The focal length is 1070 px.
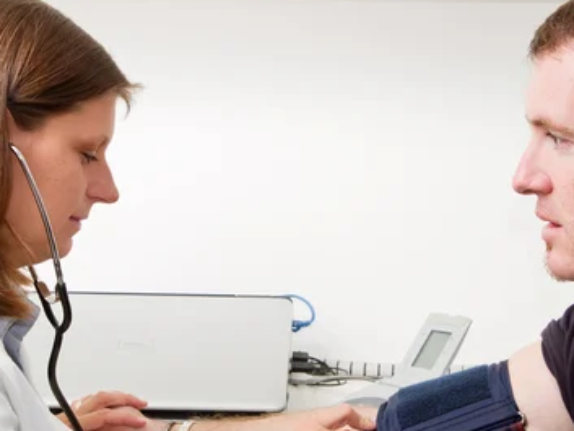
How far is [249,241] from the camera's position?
187 cm

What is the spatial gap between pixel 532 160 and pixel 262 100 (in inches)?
31.7

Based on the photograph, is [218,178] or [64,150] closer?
[64,150]

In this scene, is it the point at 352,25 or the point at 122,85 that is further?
the point at 352,25

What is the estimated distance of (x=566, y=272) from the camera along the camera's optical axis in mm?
1088

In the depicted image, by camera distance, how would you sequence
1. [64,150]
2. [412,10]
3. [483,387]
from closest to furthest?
[64,150] → [483,387] → [412,10]

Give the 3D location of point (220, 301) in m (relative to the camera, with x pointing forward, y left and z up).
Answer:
(1.66, 0.10, -0.13)

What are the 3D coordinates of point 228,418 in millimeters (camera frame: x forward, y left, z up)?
(1369, 75, -261)

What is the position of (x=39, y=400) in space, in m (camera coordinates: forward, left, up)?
(1.00, 0.23, -0.17)

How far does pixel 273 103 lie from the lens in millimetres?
1841

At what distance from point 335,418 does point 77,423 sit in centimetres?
31

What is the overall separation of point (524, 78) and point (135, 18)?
2.18 ft

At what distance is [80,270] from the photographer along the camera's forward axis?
1903 mm

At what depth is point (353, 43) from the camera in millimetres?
1816

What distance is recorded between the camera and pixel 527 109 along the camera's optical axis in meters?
1.11

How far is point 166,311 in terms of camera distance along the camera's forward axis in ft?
5.32

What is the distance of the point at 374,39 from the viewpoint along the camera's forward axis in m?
1.81

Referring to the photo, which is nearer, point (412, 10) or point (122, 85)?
point (122, 85)

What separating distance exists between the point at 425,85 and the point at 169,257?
0.53 m

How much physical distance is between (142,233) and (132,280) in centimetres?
9

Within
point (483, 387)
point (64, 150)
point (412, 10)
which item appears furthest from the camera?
point (412, 10)

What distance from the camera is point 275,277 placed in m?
1.87

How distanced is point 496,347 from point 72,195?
1006 millimetres
